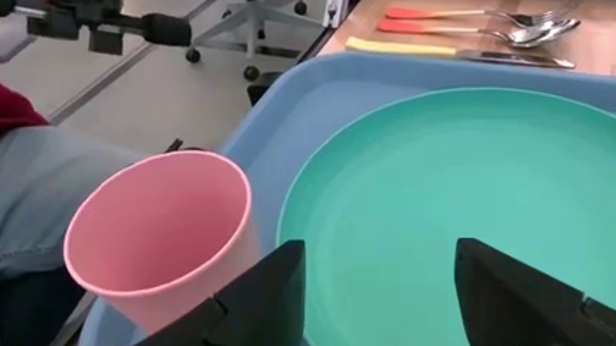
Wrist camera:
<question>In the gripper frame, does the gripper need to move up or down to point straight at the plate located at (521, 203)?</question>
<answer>down</answer>
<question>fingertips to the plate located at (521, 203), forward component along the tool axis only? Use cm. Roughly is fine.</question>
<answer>19 cm</answer>
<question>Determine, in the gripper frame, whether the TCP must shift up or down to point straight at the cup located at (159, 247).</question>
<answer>down</answer>
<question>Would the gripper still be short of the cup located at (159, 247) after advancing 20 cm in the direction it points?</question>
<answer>no</answer>
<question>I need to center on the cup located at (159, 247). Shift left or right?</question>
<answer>left</answer>
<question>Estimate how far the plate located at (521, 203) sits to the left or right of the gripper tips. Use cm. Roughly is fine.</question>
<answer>right: 11 cm</answer>
